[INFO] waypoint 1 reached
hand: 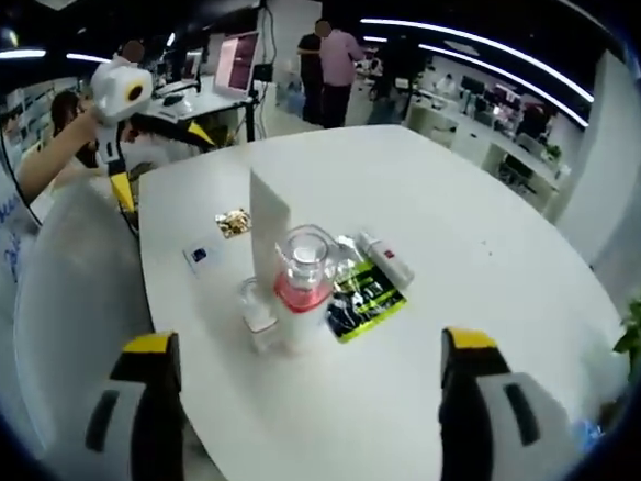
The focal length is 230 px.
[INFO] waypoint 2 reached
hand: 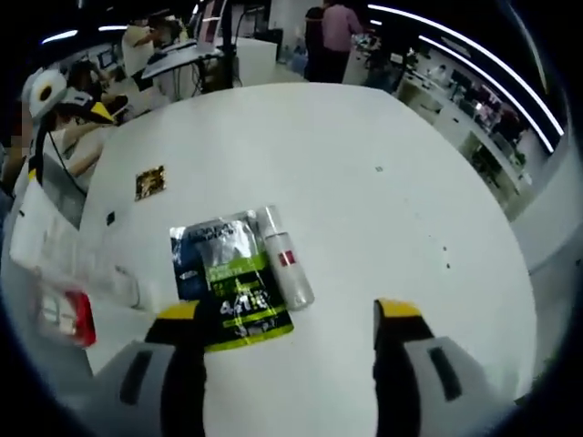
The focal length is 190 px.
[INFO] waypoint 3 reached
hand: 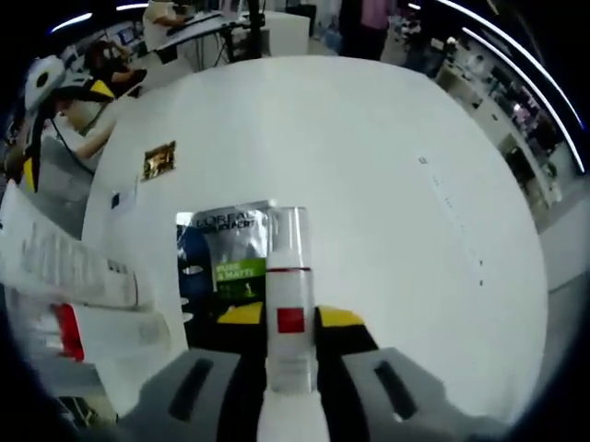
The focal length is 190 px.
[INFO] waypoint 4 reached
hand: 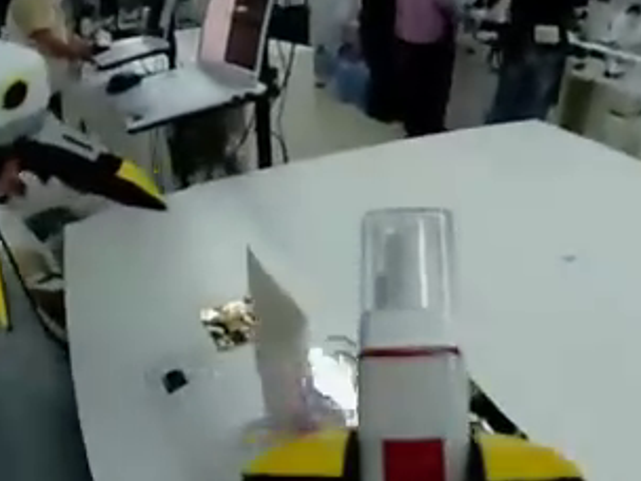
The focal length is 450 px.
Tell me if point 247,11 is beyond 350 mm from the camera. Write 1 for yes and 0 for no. 1
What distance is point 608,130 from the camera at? I'd say 2801 mm.
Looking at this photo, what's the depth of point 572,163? About 821 mm from the camera.
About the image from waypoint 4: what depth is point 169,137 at Approximately 2024 mm.
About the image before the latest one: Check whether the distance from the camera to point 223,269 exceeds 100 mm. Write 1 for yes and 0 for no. 1
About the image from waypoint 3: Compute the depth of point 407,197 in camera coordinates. Around 229 mm.
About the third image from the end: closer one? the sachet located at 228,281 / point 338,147 The sachet located at 228,281 is nearer the lens.
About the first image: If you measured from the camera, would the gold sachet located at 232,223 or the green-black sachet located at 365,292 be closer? the green-black sachet
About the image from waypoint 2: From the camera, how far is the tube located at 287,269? Maybe 189 mm.
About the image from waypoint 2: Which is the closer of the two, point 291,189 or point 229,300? I'd say point 229,300.
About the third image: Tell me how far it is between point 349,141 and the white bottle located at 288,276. Looks like 233 mm.
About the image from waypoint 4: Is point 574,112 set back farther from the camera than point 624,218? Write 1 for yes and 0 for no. 1
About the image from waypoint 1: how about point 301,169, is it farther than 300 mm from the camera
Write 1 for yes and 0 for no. 1
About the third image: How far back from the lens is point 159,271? 173 mm.
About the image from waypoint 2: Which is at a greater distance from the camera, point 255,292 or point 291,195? Point 291,195, it's more distant.
